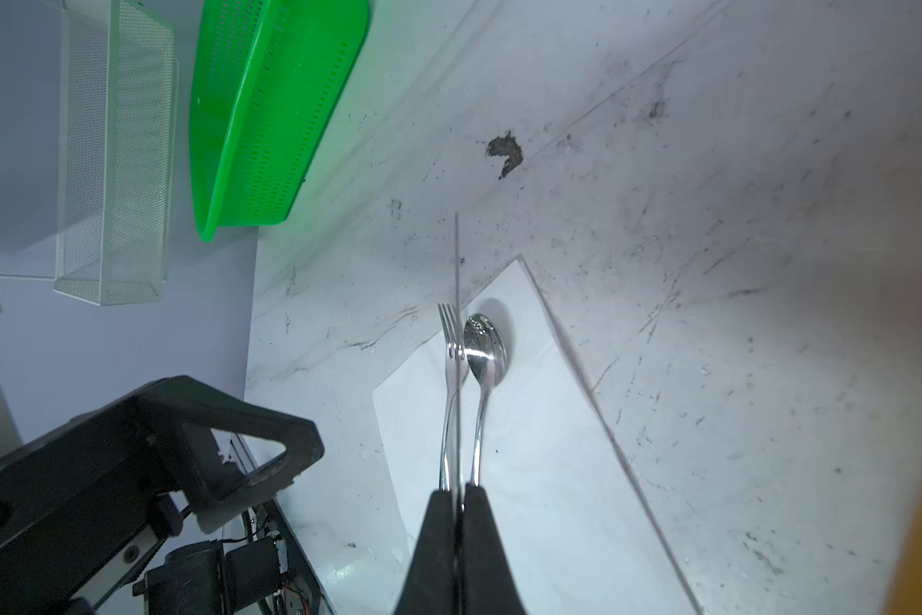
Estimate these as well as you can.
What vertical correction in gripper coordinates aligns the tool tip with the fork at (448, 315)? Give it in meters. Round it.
down 0.04 meters
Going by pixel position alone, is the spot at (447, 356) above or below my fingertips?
above
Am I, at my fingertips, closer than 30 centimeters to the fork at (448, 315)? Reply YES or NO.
YES
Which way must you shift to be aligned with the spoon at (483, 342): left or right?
right
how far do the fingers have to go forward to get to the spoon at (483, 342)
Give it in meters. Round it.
0.13 meters
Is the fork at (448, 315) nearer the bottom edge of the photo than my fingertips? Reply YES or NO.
NO
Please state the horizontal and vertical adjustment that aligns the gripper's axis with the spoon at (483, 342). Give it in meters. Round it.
right 0.02 meters and down 0.04 meters
